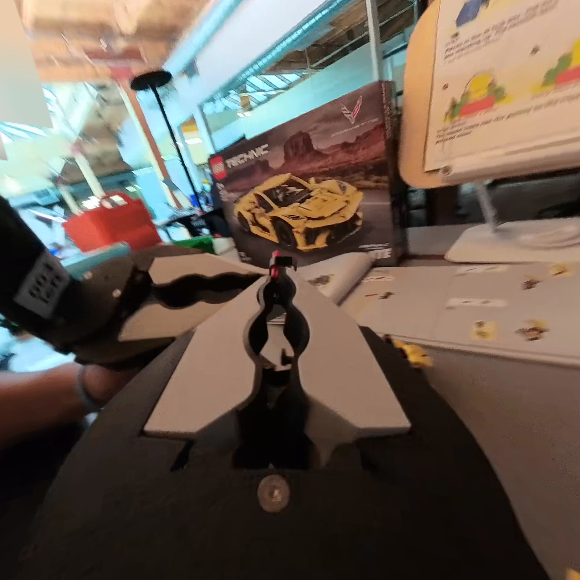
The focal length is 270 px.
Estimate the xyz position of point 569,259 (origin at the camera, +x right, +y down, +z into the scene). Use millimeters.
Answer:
(340, -35, 352)

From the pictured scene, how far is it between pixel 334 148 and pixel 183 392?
46.1 cm

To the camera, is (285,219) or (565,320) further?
(285,219)

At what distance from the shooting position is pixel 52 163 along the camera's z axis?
4.893m

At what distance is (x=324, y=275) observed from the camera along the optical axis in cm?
47.1

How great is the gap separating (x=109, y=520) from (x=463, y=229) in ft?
2.089

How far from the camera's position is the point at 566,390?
0.204m

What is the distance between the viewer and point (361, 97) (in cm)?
40.0

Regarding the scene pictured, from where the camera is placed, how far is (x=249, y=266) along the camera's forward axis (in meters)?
0.175

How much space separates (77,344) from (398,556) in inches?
7.56

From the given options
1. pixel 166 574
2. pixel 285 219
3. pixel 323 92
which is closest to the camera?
pixel 166 574

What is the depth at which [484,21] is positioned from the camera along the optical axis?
1.157 feet

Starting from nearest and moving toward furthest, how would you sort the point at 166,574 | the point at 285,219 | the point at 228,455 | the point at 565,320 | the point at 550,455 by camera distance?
1. the point at 166,574
2. the point at 228,455
3. the point at 550,455
4. the point at 565,320
5. the point at 285,219

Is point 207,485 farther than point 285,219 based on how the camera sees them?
No

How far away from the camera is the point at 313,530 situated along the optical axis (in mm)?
43

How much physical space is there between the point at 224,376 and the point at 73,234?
5.856ft

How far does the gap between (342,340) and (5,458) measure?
37.7 centimetres

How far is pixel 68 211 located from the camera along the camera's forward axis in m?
4.888

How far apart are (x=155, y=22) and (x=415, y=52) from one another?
19.546 feet

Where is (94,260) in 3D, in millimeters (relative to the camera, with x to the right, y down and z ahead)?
(-738, -108, 1011)

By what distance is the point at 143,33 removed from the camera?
446.0cm

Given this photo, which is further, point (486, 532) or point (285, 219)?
point (285, 219)

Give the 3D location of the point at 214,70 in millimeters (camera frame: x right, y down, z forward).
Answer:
(-1282, -3657, 4778)
